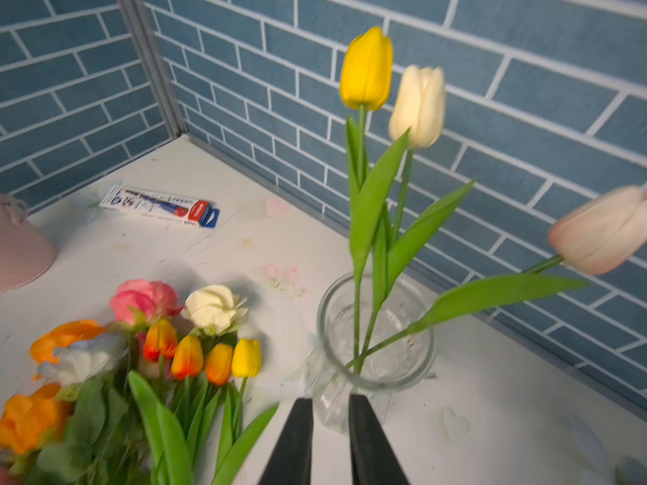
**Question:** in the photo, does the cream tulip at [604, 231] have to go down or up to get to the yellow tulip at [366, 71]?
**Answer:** Up

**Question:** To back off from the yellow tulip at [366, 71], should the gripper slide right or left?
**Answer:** Left

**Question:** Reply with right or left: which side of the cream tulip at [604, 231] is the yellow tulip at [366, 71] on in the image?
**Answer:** Left

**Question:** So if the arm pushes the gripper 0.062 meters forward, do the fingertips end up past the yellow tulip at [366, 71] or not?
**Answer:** No

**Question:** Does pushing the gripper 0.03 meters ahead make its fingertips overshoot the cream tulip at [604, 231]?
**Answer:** No

